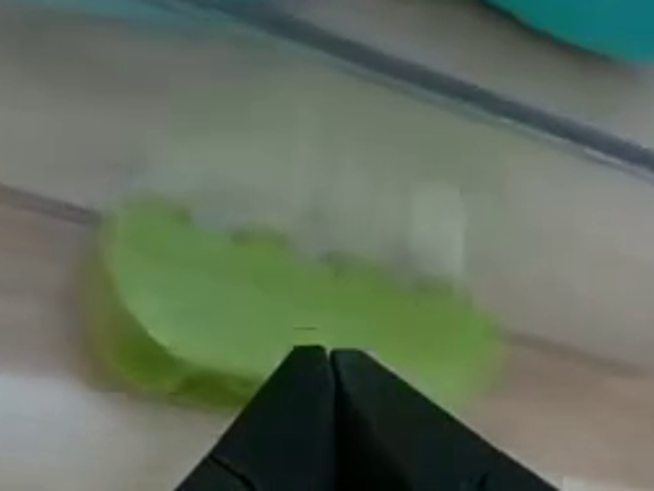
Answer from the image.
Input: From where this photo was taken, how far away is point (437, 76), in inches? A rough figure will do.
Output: I'd estimate 7in.
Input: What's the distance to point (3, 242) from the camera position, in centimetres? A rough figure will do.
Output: Estimated at 14cm.
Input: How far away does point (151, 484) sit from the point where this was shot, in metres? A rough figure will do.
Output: Looks like 0.14m.
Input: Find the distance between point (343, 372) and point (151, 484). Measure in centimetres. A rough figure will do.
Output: 6cm or so.
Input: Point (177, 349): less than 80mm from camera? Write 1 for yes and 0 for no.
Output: 0
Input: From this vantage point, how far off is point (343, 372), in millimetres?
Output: About 96mm from the camera.
